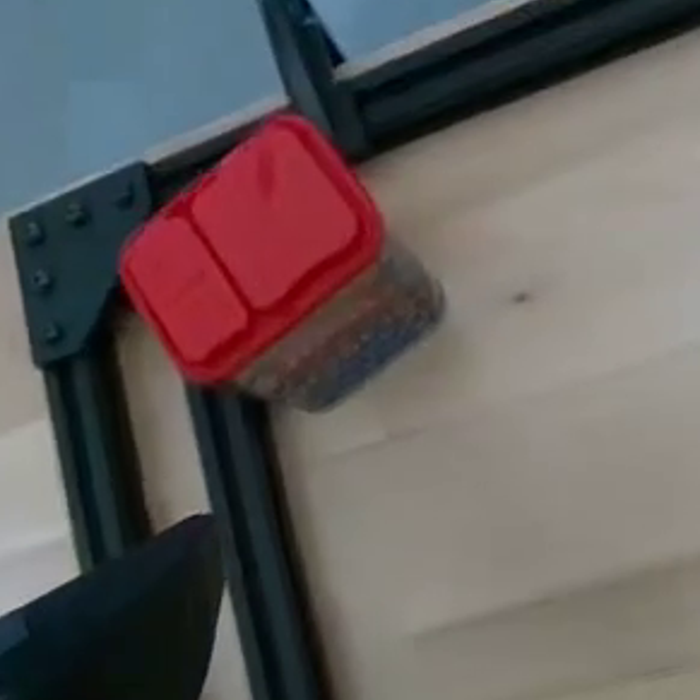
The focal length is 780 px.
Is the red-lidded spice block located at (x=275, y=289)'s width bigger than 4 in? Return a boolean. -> False
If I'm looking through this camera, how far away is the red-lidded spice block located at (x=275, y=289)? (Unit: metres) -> 0.193 m.
